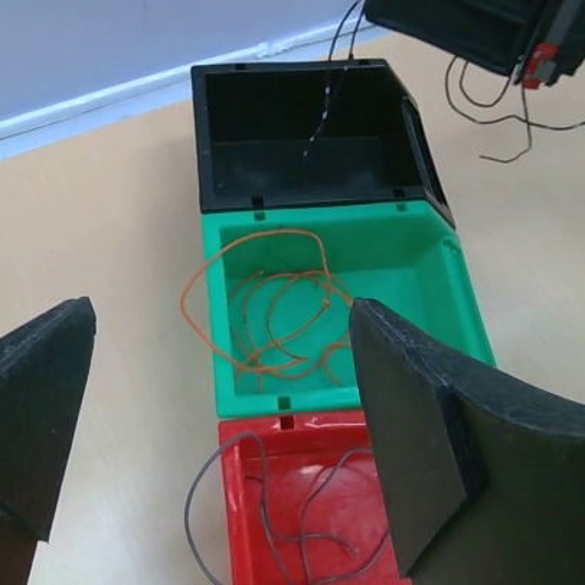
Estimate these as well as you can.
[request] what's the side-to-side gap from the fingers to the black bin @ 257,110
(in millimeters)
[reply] 17 mm right, roughly.
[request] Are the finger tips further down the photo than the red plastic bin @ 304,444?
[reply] No.
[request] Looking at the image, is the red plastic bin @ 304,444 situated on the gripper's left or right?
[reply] Right, I think.
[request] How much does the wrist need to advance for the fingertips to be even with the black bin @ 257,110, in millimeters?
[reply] Roughly 263 mm ahead of the tips.
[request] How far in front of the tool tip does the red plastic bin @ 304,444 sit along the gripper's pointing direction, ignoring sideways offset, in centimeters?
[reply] 2.9 cm ahead.
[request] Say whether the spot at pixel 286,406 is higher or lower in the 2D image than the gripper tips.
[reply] In the 2D image, the spot at pixel 286,406 appears lower than the gripper tips.
